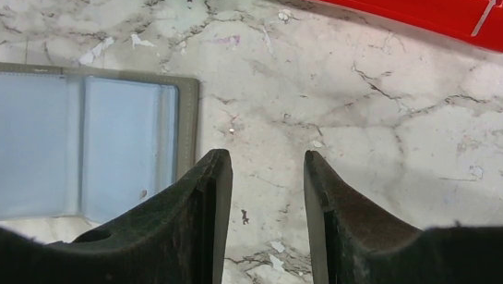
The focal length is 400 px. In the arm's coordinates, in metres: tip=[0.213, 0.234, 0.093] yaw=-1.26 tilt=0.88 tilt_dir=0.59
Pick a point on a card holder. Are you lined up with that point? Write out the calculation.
Card holder: at (71, 144)
Spot straight below the gripper: (317, 136)
Error right in the image ~ -0.163 m
Error up in the image ~ -0.007 m
Image right, in the arm's axes = (cos(yaw), sin(yaw)) = (cos(-1.26), sin(-1.26)) = (0.306, -0.952)
Image up, in the arm's axes = (-sin(yaw), cos(yaw)) = (0.952, 0.306)
Move = error right * image right + error up * image up = -0.163 * (0.306, -0.952) + (-0.007) * (0.952, 0.306) = (-0.057, 0.153) m
Goal = tip + move = (0.213, 0.234) + (-0.057, 0.153) = (0.156, 0.387) m
Distance to move = sqrt((-0.057)**2 + 0.153**2) = 0.163 m
Lined up (within 0.02 m)? 0.163 >= 0.02, so no
